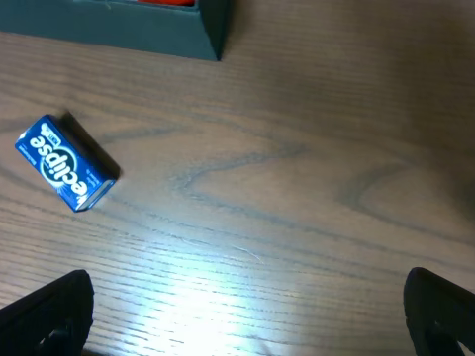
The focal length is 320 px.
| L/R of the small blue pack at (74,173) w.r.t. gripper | Left. |
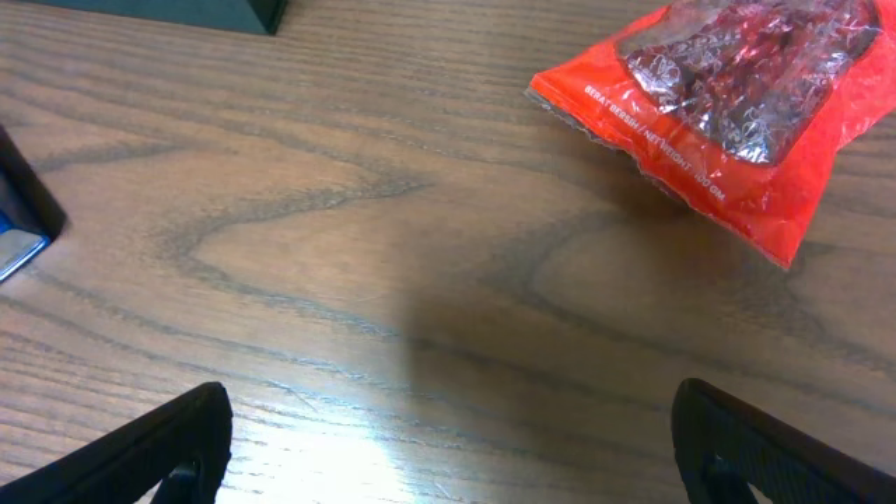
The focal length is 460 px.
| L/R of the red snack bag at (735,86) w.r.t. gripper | Right. |
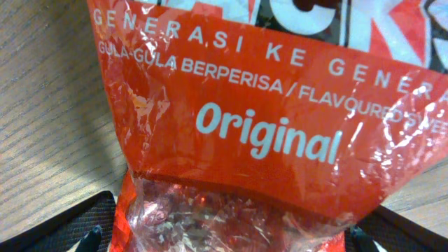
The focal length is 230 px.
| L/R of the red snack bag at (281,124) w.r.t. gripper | Right. |
